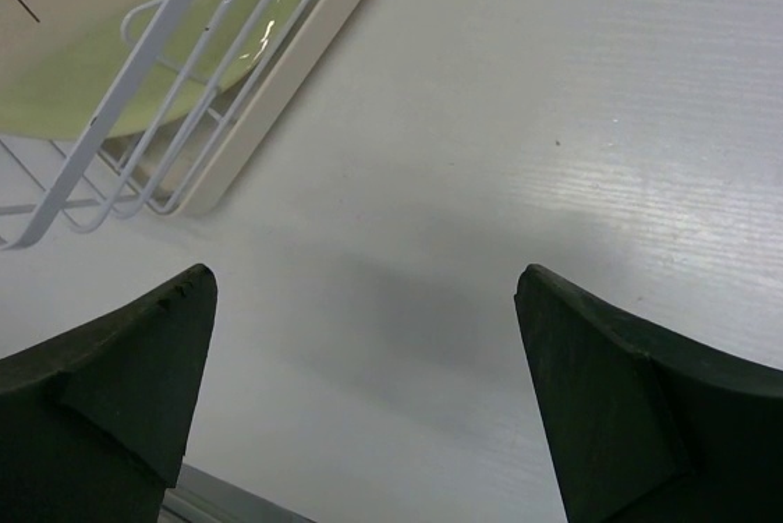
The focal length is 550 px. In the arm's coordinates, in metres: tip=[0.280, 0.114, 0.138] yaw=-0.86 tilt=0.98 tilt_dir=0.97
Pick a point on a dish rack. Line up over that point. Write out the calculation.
Dish rack: pixel (174, 168)
Spot straight below the gripper: (466, 260)
Offset right in the image ≈ -0.153 m
Offset up in the image ≈ 0.051 m
Image right, in the arm's axes = (cos(yaw), sin(yaw)) = (cos(-0.86), sin(-0.86)) = (0.652, -0.758)
Image up, in the arm's axes = (-sin(yaw), cos(yaw)) = (0.758, 0.652)
Move = offset right × image right + offset up × image up = -0.153 × (0.652, -0.758) + 0.051 × (0.758, 0.652) = (-0.061, 0.149) m
Goal = tip + move = (0.280, 0.114) + (-0.061, 0.149) = (0.219, 0.263) m
Distance to move = √((-0.061)² + 0.149²) = 0.161 m
Already lined up (within 0.02 m)? 0.161 ≥ 0.02, so no
